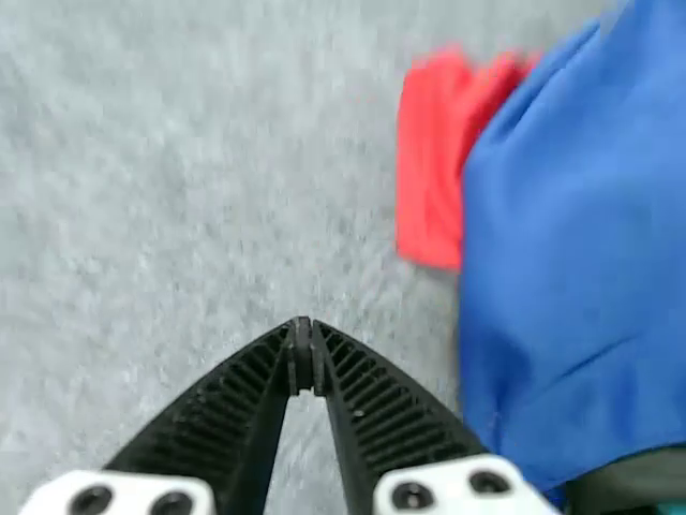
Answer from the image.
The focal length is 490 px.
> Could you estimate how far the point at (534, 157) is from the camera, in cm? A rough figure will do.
23 cm
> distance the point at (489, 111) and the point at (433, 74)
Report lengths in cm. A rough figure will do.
3 cm
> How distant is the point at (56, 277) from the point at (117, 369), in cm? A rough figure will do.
5 cm
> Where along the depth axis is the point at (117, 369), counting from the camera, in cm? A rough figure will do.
24 cm
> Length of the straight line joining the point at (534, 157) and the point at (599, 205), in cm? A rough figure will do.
4 cm
